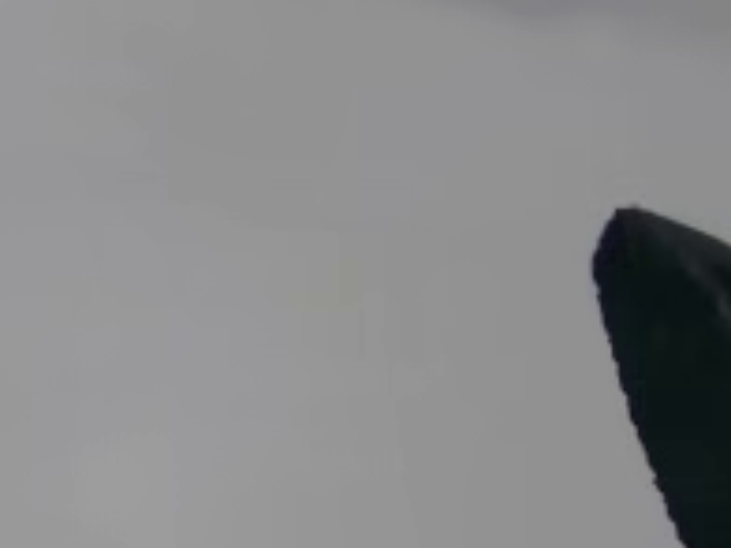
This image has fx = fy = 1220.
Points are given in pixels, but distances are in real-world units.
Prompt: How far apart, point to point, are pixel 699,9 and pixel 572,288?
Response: Somewhere around 0.212 metres.

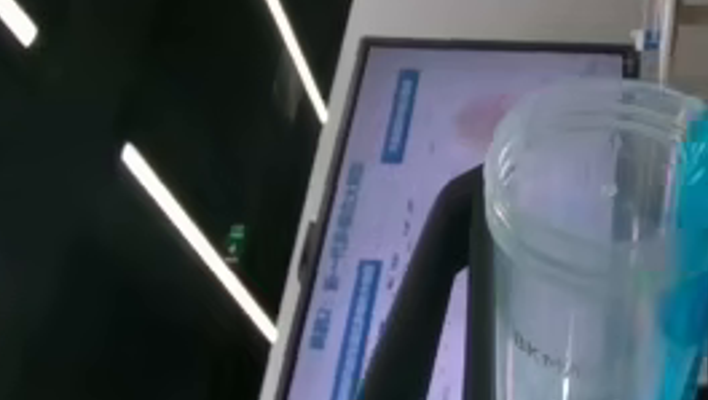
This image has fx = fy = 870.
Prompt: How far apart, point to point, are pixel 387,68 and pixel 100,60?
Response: Somewhere around 1.645 metres.

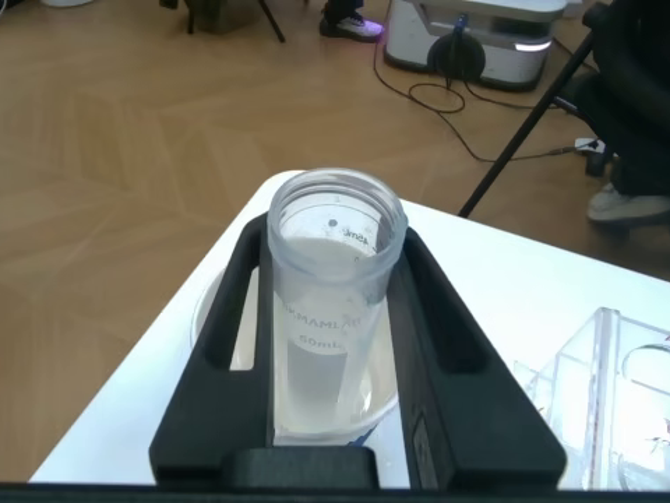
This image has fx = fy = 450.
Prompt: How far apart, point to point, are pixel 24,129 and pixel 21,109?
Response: Somewhere around 0.137 metres.

